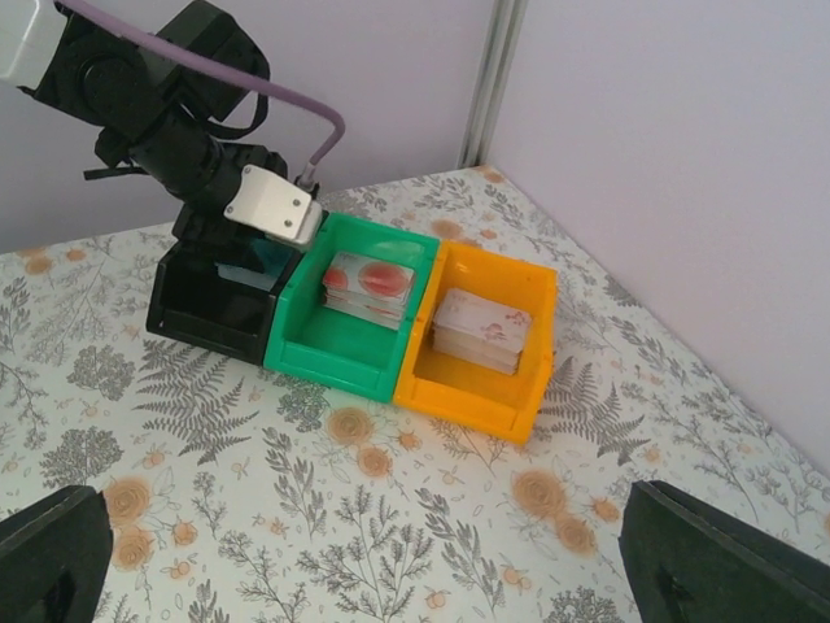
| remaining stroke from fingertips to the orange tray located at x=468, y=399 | 33.2 centimeters. |
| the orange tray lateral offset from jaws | 8.3 centimeters right. |
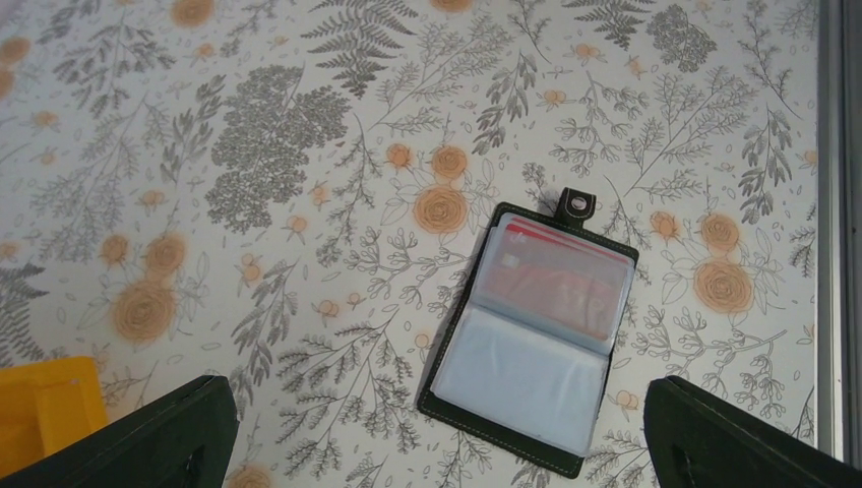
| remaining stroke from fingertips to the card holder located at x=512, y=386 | 13.5 centimeters. |
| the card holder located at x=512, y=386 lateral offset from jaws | 4.5 centimeters right. |
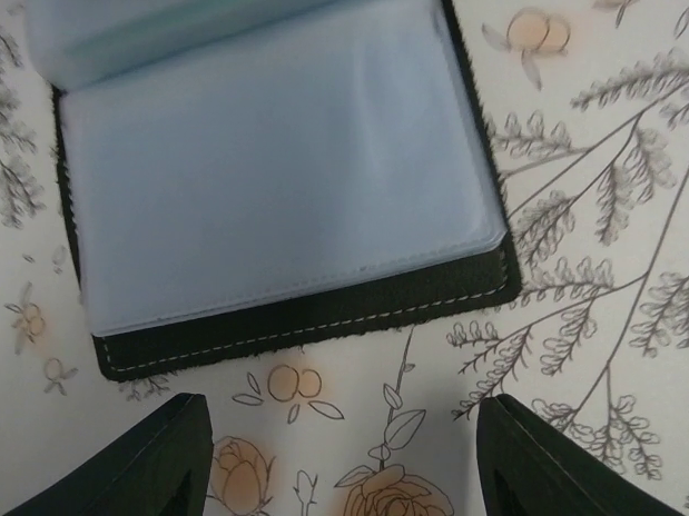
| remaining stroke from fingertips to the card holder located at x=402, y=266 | 2.0 centimeters. |
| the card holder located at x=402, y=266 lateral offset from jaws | 1.2 centimeters right. |
